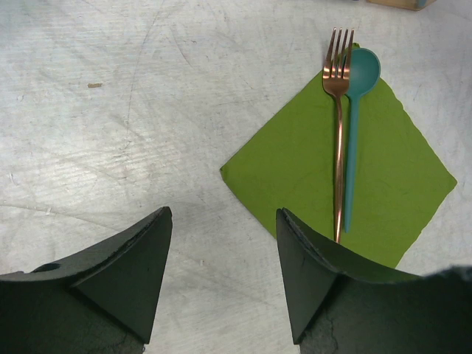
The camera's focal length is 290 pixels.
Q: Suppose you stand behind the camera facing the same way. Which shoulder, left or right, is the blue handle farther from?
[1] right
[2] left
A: [2] left
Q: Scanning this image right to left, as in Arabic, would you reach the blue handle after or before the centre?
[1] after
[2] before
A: [2] before
